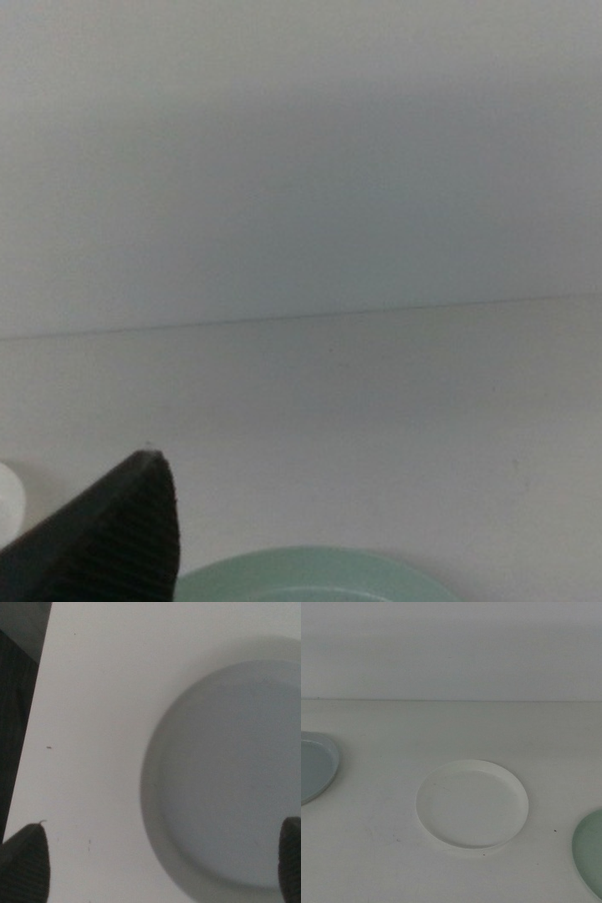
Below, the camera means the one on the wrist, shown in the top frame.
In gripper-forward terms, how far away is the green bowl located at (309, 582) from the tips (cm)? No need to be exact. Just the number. 19
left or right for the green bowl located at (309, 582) left
